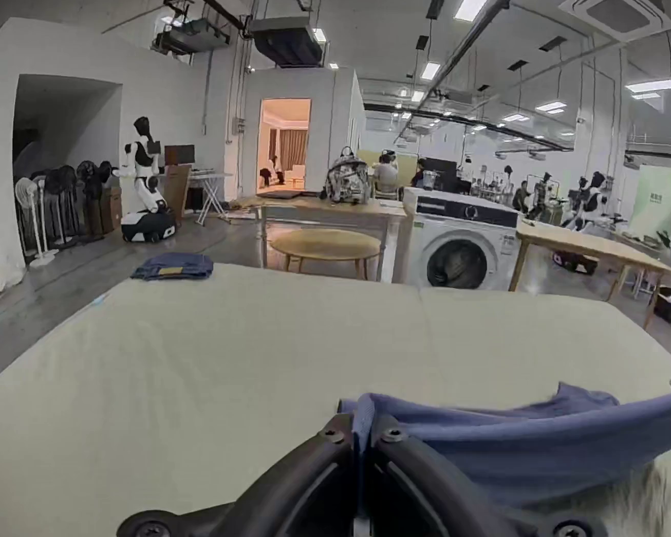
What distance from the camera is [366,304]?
857mm

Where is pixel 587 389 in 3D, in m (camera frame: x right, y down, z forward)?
(0.598, 0.281, 0.480)

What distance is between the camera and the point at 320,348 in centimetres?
63.2

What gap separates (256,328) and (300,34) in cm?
543.4

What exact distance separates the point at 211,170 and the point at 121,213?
2.162m

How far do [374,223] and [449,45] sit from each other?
833.6cm

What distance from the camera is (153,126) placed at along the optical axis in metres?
4.197

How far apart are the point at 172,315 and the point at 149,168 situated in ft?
10.907

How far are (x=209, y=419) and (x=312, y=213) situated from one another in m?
1.369

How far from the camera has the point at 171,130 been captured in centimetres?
466.4

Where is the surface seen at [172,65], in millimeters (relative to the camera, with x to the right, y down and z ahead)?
(-3166, -3907, 4191)

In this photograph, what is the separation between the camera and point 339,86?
18.200 feet

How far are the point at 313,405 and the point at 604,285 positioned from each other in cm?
477.0

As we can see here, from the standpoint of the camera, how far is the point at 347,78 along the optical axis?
548.4 cm

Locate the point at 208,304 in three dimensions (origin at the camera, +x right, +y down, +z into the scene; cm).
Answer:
(-35.3, 9.7, 76.0)

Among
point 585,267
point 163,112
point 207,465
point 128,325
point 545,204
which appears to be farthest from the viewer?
point 545,204

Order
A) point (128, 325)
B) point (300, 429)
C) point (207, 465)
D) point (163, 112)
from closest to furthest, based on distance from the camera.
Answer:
point (207, 465) → point (300, 429) → point (128, 325) → point (163, 112)

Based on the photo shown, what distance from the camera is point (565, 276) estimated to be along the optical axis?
332.3 cm

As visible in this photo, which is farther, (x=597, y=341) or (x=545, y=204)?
(x=545, y=204)

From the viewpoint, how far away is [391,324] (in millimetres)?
755

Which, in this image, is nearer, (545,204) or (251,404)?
(251,404)

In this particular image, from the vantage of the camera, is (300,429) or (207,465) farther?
(300,429)

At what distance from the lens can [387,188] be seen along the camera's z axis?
19.109 ft
